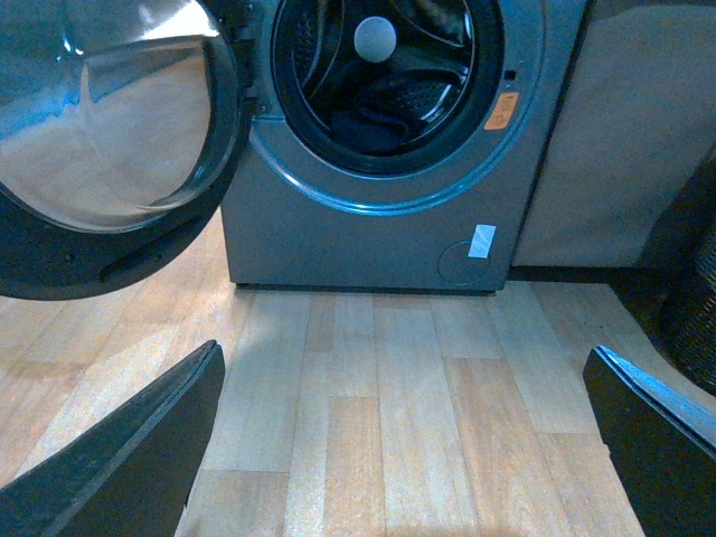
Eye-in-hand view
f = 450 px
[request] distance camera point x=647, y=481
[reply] about 83 millimetres
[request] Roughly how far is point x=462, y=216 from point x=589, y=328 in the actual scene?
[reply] about 390 millimetres
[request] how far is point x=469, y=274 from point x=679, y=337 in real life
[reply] about 453 millimetres
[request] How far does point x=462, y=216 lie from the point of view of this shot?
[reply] about 944 millimetres
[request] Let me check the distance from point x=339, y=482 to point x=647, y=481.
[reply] about 643 millimetres
